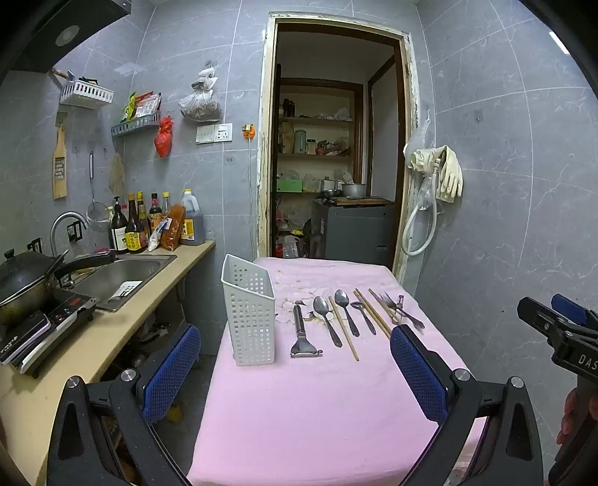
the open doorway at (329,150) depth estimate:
212 centimetres
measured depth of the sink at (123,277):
79 centimetres
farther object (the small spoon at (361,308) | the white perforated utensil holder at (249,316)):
The small spoon
